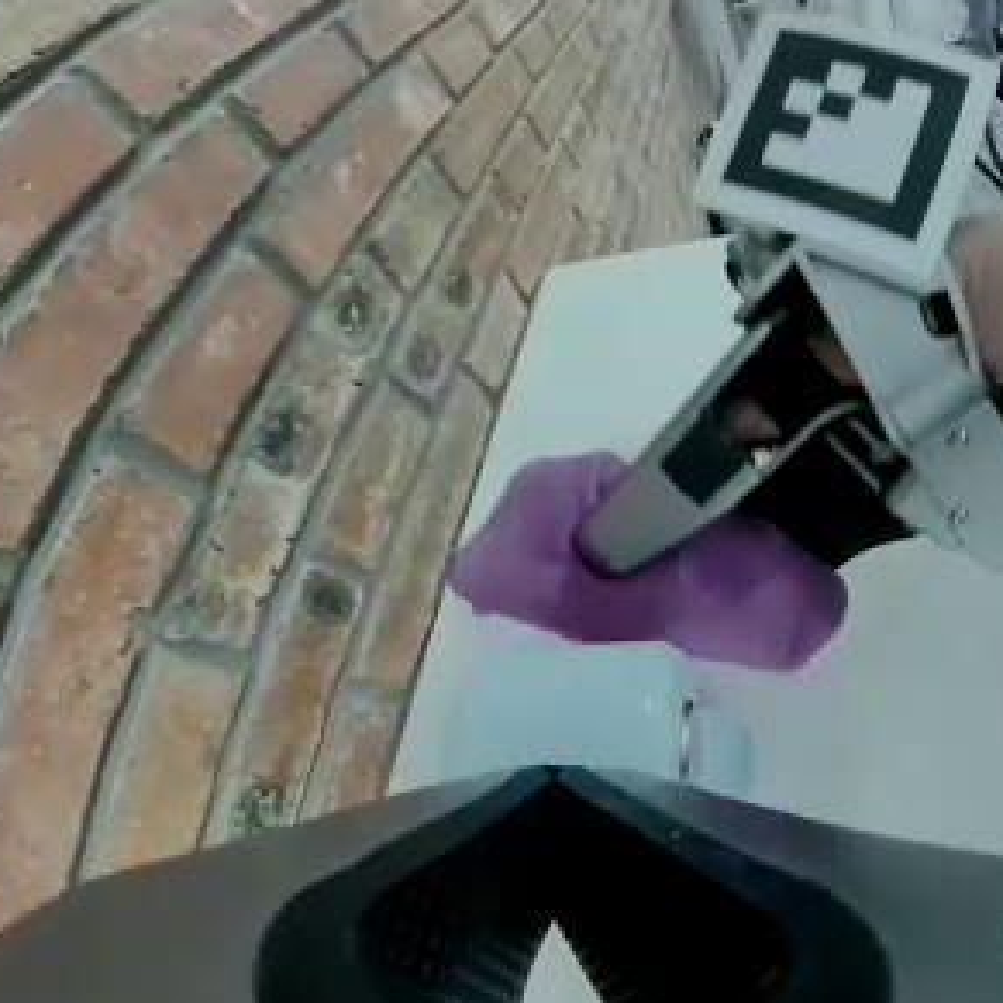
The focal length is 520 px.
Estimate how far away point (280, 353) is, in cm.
25.0
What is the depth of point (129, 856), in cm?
17.1
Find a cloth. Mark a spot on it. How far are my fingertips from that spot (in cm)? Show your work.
Where the fingertips would meet: at (587, 760), depth ≈ 11.0 cm
Cloth: at (642, 577), depth ≈ 18.7 cm
Ahead = object depth − fingertip depth = 18.7 − 11.0 = 7.7 cm
Right of the fingertips ≈ 2.5 cm
Down from the fingertips ≈ -3.3 cm
Distance = √(ahead² + right² + down²) = √(7.7² + 2.5² + (-3.3)²) = 8.7 cm
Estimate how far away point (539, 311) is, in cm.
47.2
